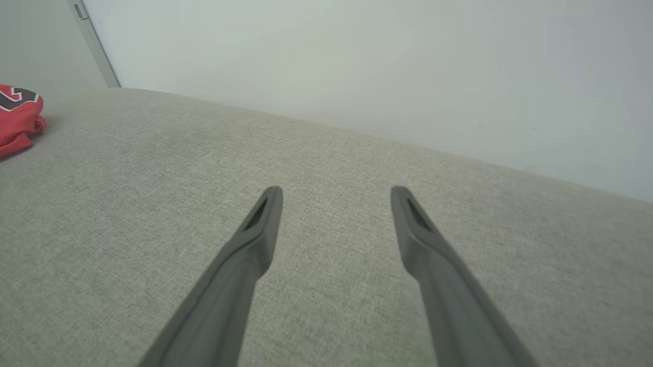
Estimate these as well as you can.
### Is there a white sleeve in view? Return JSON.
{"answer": false}

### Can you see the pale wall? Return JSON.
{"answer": true}

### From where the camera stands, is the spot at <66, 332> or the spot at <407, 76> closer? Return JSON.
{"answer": "spot at <66, 332>"}

